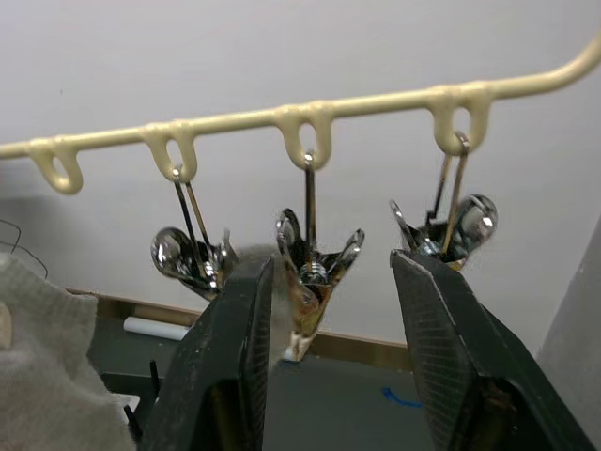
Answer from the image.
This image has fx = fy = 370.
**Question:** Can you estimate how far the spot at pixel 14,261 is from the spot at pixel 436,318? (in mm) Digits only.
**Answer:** 171

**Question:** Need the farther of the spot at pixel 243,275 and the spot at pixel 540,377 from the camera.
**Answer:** spot at pixel 243,275

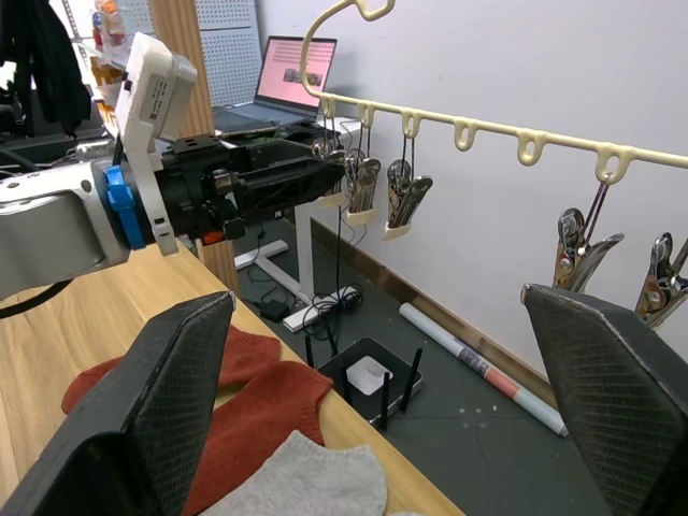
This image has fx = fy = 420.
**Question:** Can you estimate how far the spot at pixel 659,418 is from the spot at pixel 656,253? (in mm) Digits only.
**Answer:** 154

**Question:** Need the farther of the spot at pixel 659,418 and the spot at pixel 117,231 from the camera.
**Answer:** spot at pixel 117,231

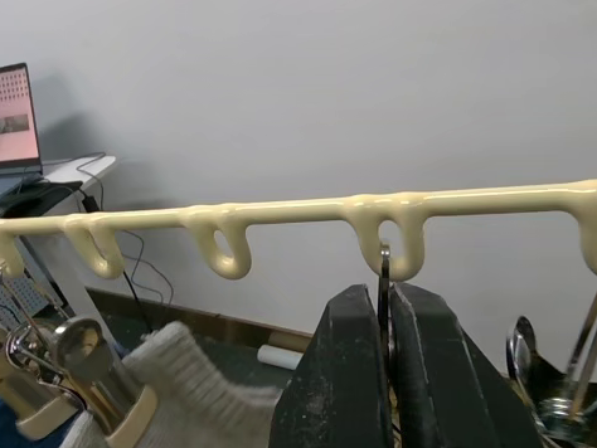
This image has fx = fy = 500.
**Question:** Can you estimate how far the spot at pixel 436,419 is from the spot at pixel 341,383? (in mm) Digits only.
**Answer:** 13

